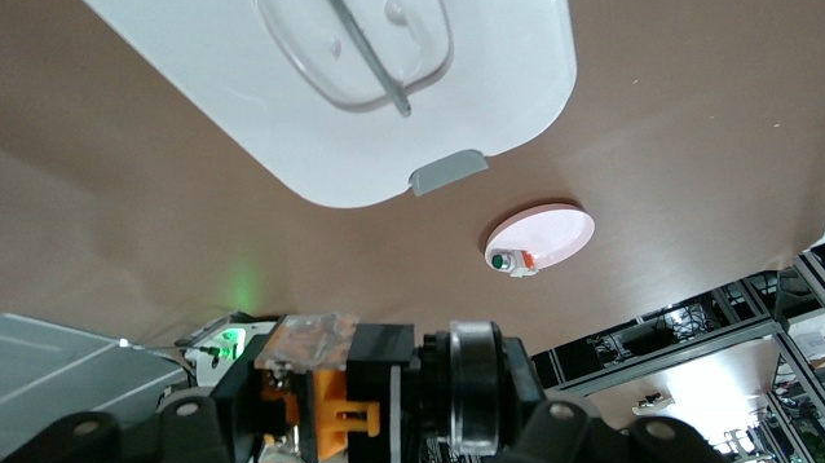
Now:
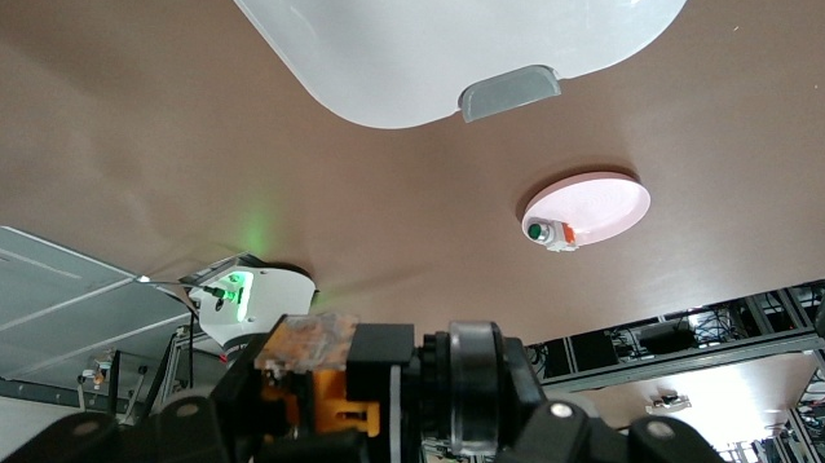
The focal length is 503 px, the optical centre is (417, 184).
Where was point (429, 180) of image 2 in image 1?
[398, 228]
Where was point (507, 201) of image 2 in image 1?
[469, 238]
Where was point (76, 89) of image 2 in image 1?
[78, 189]
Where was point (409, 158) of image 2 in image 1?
[377, 212]
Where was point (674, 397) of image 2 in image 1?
[656, 396]
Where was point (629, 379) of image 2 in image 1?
[612, 384]
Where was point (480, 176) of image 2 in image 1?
[442, 220]
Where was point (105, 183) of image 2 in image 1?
[103, 264]
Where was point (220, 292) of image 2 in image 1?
[215, 351]
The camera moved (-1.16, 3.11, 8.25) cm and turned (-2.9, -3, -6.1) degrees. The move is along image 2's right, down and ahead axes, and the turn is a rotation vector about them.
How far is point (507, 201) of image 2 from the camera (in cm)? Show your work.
In image 1: (469, 238)
Lens distortion: small
Without the rotation = (469, 238) rotated by (2.9, 3, 6.1) degrees = (491, 219)
Shift in y = 219 - 201 = 18 px
Pixels from centre = 219 - 184 = 35 px
Depth = (focal length * move down - pixels from centre * move ahead) / shift = (503 * 3.11 - 35 * 8.25) / 18 = (1564.33 - 288.75) / 18 = 1275.58 / 18 = 70.9 cm
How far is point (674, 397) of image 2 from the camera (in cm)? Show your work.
In image 1: (656, 396)
Lens distortion: small
Without the rotation = (656, 396) rotated by (2.9, 3, 6.1) degrees = (661, 397)
Shift in x = 661 - 674 = -13 px
Pixels from centre = 661 - 417 = 244 px
Depth = (focal length * move right - pixels from centre * move ahead) / shift = (503 * (-1.16) - 244 * 8.25) / (-13) = (-583.48 - 2013) / (-13) = -2596.48 / (-13) = 199.7 cm
